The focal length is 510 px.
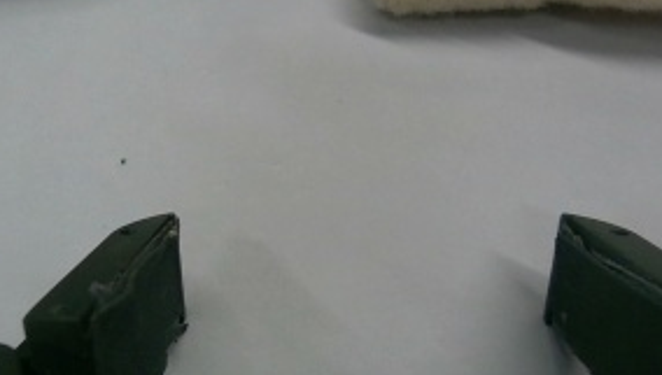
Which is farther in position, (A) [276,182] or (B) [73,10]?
(B) [73,10]

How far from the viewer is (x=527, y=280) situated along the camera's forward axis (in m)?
0.110

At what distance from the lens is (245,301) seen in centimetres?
10.6

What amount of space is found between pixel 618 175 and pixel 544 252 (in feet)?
0.101

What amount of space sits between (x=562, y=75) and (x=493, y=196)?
4.6cm

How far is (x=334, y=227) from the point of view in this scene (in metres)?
0.116

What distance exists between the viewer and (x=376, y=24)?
0.492ft

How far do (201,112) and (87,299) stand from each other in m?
0.078

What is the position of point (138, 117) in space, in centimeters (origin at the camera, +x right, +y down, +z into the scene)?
(-5.0, -1.8, 13.1)

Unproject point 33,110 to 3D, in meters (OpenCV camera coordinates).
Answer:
(-0.078, -0.020, 0.132)

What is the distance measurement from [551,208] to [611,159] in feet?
0.076

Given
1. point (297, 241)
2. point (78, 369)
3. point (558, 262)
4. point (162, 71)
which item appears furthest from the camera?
point (162, 71)

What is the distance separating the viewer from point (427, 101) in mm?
135

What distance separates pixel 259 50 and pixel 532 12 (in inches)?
3.20

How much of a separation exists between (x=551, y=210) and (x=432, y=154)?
31 millimetres

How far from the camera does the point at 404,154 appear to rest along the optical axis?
0.126 metres

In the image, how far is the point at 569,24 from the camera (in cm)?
15.2

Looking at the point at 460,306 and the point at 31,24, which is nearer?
the point at 460,306

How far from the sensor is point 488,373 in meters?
0.099

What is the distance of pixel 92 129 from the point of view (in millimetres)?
130

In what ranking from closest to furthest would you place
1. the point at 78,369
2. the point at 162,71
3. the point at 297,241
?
1. the point at 78,369
2. the point at 297,241
3. the point at 162,71

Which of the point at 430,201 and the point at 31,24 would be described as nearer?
the point at 430,201

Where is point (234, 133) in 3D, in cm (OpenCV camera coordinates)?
(-2.5, -1.3, 12.9)
